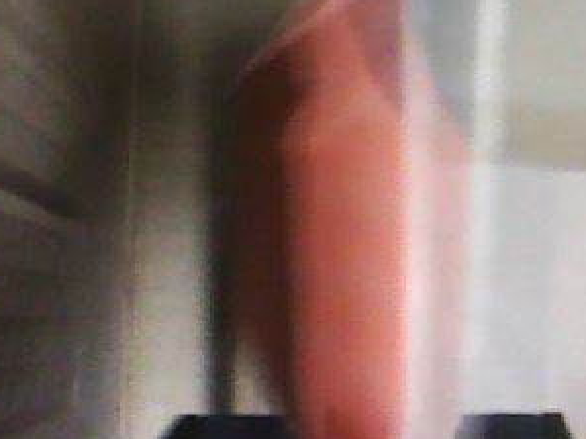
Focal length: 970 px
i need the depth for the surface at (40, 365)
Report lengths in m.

0.161 metres

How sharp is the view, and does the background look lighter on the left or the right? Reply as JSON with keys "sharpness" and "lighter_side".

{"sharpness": "blurry", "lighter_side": "right"}

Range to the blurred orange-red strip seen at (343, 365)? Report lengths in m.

0.115 metres

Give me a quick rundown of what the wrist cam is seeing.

A tall orange-red shape fills the middle of the frame, badly blurred. The left side is dim and brownish, the right is pale grey and white, and dark shapes poke in along the bottom edge, probably the gripper. It's too smeared to say for sure what the object is.

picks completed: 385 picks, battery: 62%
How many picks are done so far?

385 picks have been completed.

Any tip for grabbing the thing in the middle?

Get a sharper view, then grip gently.

